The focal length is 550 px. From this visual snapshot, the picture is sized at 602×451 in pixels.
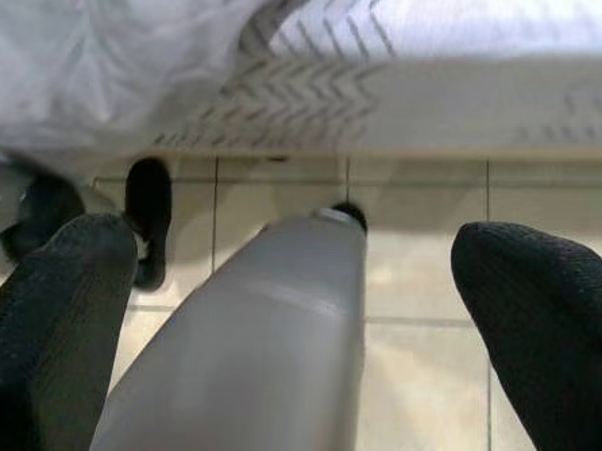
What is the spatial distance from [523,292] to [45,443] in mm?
68

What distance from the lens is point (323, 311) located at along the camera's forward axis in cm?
22.1

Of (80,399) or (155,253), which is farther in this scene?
(155,253)

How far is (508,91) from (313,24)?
0.490 feet

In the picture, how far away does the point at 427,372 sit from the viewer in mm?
722

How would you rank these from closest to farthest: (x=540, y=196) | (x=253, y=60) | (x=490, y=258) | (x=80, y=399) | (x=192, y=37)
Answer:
(x=80, y=399) < (x=490, y=258) < (x=192, y=37) < (x=253, y=60) < (x=540, y=196)

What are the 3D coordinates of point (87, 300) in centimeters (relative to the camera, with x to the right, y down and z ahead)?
(-3.0, 1.0, 7.5)

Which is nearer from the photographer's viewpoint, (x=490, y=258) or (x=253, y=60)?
(x=490, y=258)

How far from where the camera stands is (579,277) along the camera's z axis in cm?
7.8

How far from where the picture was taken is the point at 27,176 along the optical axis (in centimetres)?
42.2

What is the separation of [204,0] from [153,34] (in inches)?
1.30

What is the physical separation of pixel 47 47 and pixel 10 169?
0.521 feet

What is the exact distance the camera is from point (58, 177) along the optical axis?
0.427 meters

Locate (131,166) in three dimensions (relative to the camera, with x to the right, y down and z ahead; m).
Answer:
(-0.232, -0.080, 0.737)

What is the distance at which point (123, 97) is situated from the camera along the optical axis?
0.304 metres

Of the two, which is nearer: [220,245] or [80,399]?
[80,399]

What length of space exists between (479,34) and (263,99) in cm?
15.3

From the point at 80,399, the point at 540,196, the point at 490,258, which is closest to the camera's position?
the point at 80,399

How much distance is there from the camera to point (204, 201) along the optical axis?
2.420ft

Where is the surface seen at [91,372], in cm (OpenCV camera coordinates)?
(-3.0, 2.1, 7.7)

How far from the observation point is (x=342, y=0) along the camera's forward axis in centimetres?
31.4

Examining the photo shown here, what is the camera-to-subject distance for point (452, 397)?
720 mm

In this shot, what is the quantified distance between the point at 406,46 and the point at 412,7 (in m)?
0.023
